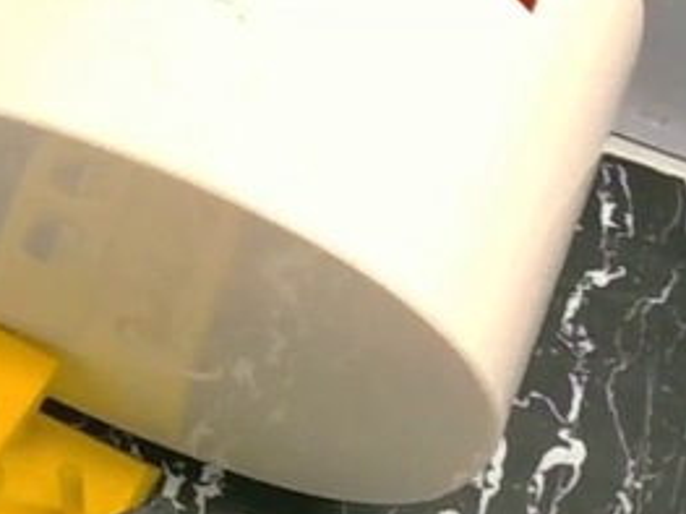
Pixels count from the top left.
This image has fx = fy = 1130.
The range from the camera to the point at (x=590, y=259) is 0.585 m.
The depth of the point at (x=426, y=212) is 0.304 m.
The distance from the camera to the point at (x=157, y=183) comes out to 0.293 m.
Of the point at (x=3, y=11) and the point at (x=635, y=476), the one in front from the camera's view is the point at (x=3, y=11).
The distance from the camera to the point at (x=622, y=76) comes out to 0.399 m.
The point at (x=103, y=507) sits 0.477 m from the camera.
